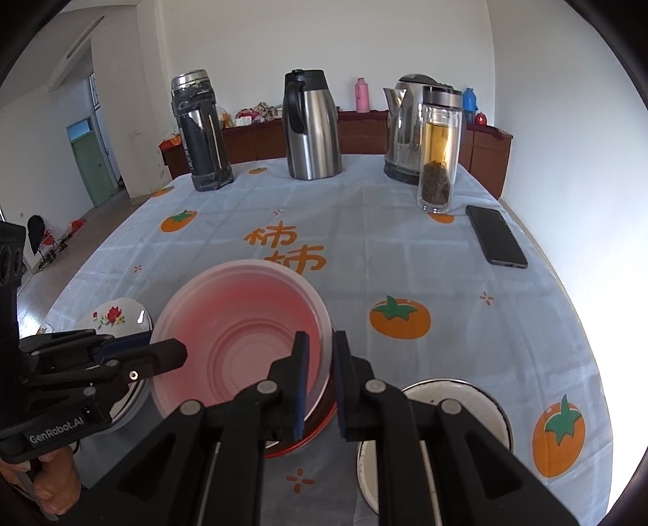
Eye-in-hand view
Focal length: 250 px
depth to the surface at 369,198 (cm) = 44
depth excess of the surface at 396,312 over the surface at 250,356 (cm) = 8
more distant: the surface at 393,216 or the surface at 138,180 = surface at 138,180
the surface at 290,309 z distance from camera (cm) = 16
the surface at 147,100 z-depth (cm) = 203
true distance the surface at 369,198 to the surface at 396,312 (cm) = 27
